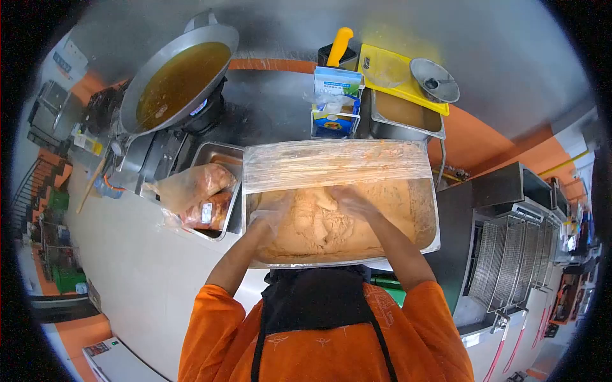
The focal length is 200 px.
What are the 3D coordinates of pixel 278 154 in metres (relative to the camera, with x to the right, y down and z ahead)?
(-0.080, -0.101, 0.499)

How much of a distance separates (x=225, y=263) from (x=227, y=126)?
1.832 ft

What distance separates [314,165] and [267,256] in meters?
0.272

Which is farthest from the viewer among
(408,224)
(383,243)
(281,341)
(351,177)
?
(408,224)

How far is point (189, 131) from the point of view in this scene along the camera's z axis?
0.660m

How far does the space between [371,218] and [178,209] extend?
0.573 meters

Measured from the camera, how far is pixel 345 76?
421 millimetres

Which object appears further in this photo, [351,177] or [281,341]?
[351,177]

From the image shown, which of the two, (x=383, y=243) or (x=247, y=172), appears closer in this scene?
(x=383, y=243)

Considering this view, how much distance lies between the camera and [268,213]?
1.464 ft

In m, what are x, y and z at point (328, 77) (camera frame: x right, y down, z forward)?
(0.049, -0.294, 0.435)

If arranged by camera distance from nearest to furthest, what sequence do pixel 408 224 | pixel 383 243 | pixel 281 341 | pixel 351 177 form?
pixel 281 341 → pixel 383 243 → pixel 351 177 → pixel 408 224

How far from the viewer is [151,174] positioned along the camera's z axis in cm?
68.8

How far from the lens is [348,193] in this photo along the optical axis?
516 mm

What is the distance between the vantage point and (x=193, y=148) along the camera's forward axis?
2.321 feet

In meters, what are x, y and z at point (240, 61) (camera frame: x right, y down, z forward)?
(-0.365, -0.695, 0.809)

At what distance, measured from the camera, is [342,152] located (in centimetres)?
49.8

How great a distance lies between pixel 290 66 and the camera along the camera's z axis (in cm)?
78.2

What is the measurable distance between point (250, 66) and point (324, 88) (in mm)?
626

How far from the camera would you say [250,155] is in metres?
0.501

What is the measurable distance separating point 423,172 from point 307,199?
0.347 m

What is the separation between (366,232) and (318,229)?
0.197 m
